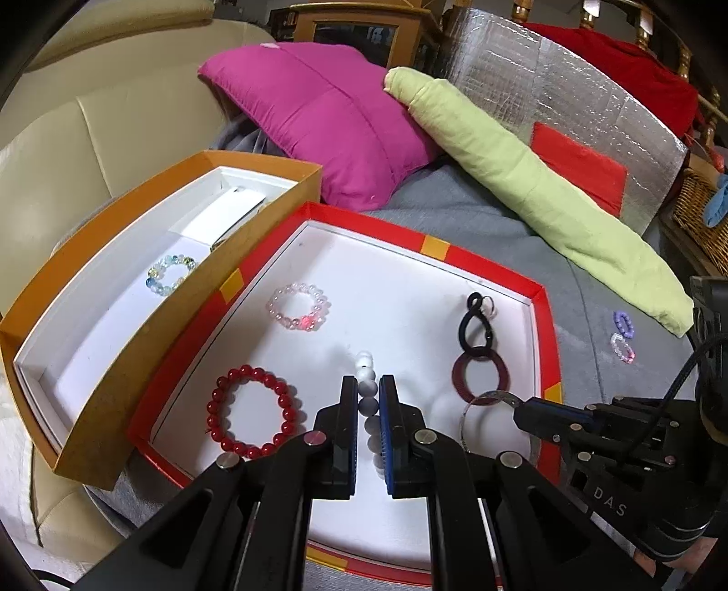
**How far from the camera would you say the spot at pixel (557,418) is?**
Approx. 12.4 cm

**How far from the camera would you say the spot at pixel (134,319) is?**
Approx. 17.8 cm

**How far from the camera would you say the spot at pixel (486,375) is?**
Approx. 19.8 cm

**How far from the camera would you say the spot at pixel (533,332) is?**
Approx. 23.6 cm

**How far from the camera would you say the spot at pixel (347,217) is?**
Approx. 26.9 cm

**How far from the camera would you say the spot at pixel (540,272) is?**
Approx. 33.2 cm

